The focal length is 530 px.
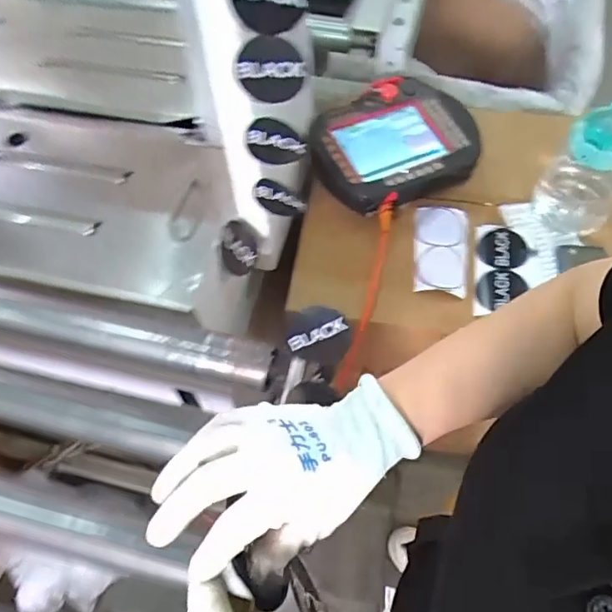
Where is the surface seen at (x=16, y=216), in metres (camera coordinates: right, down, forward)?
(-0.412, -0.128, 0.750)

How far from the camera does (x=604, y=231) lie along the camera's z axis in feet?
2.884

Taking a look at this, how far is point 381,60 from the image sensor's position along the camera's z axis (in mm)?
1077

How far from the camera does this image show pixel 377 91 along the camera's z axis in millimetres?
935

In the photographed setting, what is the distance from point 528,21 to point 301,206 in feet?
3.693

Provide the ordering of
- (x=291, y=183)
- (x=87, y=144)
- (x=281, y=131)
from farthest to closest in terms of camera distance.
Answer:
(x=87, y=144), (x=291, y=183), (x=281, y=131)

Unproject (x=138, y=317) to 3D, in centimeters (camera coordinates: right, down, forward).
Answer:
(-20.8, 1.5, 65.5)

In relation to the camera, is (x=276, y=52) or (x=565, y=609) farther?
(x=276, y=52)

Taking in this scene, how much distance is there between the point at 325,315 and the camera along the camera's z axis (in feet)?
2.133

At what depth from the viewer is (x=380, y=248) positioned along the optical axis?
0.860 metres

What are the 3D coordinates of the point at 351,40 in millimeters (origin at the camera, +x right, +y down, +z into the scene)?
(90, -521, 1028)

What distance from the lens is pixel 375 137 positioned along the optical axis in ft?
3.035

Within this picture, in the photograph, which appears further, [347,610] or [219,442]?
[347,610]

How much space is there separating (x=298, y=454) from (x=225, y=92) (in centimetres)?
43.4

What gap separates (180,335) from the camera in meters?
0.643

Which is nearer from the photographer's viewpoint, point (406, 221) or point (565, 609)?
point (565, 609)

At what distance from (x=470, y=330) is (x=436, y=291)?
0.433 m

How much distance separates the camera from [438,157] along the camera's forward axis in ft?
2.931

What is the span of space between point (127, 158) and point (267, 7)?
1.234 ft

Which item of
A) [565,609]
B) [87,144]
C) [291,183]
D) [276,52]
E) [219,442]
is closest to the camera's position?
[565,609]

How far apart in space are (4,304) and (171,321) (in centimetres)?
21.8

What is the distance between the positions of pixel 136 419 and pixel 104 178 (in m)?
0.388

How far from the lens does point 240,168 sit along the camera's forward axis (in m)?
0.676
